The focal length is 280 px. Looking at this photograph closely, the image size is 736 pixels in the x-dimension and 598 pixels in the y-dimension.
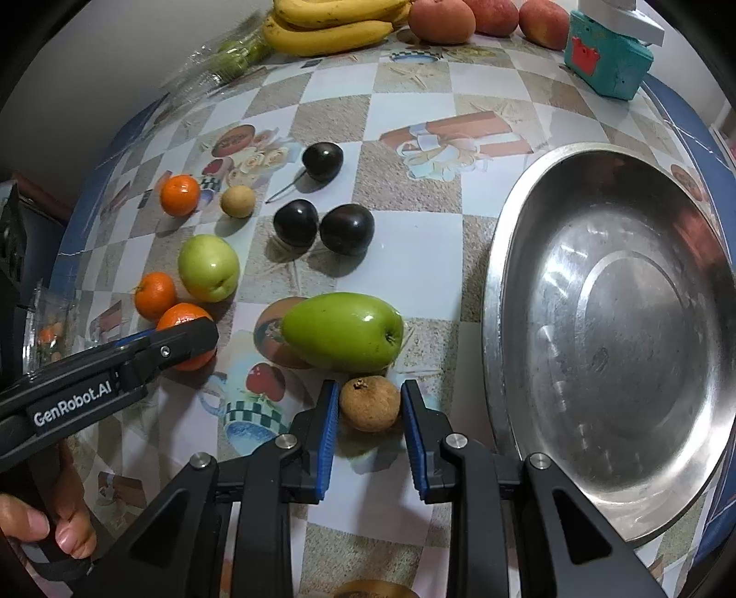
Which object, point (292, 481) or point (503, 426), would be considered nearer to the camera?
point (292, 481)

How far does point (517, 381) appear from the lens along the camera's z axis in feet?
0.36

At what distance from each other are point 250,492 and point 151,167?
15.44 inches

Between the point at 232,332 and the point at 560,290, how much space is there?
0.636ft

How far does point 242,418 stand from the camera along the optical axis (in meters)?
0.15

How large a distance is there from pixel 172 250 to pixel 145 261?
0.04 metres

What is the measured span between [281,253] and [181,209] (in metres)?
0.11

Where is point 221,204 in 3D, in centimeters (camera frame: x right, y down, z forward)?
(-10.0, -7.7, 16.5)

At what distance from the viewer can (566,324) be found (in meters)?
0.12

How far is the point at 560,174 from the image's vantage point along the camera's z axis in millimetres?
111

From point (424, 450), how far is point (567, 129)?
23.8 centimetres

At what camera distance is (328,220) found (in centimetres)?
13.9

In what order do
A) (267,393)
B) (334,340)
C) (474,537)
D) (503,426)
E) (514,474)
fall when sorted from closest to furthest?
(474,537)
(514,474)
(503,426)
(334,340)
(267,393)

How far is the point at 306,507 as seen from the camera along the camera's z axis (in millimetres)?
131

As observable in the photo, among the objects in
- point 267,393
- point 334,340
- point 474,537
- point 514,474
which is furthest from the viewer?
point 267,393

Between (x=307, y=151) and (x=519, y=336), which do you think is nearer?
(x=519, y=336)

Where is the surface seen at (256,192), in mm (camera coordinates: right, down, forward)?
(-82, -92, 184)

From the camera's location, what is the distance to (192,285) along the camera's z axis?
0.14m

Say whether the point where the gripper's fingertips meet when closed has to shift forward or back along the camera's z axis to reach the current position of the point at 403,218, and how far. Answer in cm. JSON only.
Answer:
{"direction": "forward", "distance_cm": 2.4}

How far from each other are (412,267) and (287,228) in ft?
0.24

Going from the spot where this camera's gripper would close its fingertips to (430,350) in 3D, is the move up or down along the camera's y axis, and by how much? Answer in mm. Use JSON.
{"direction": "up", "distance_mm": 20}

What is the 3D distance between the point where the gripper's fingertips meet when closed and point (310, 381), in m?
0.04

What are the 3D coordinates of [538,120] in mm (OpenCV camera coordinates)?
(131, -148, 145)

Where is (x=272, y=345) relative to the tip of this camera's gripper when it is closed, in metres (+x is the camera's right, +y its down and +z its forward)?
(-0.055, -0.020, 0.026)

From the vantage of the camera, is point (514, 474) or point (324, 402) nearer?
point (514, 474)

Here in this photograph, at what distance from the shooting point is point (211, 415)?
0.15m

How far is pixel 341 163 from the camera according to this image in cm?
16.4
